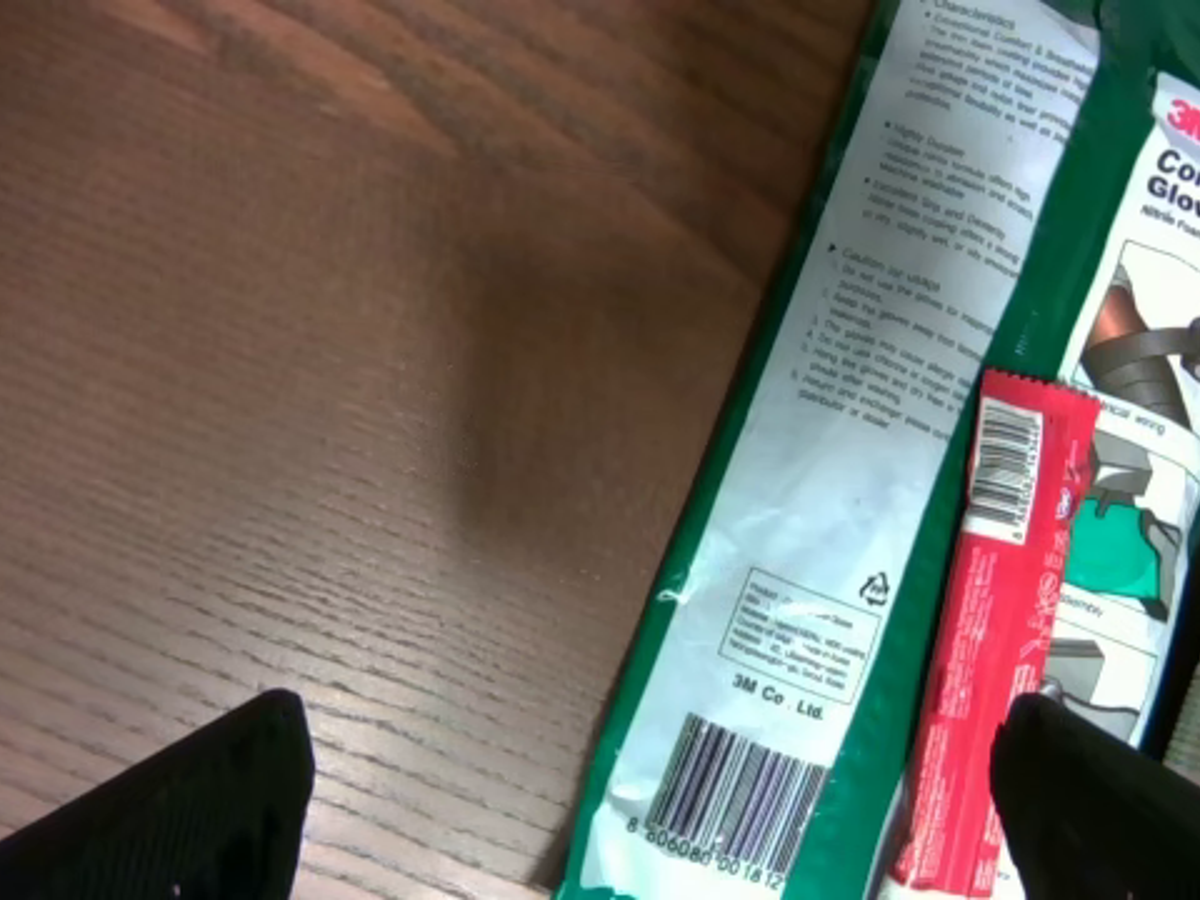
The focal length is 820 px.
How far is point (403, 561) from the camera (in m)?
0.193
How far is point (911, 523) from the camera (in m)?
0.193
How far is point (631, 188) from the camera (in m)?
0.199
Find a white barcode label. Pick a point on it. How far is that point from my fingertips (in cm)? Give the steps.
Where the fingertips would meet: at (639, 738), depth ≈ 9.5 cm
White barcode label: at (1008, 426), depth ≈ 19.5 cm
Forward = object depth − fingertip depth = 19.5 − 9.5 = 10.0 cm
Right of the fingertips ≈ 8.8 cm
Down from the fingertips ≈ -4.0 cm
Distance = √(forward² + right² + down²) = √(10.0² + 8.8² + (-4.0)²) = 13.9 cm
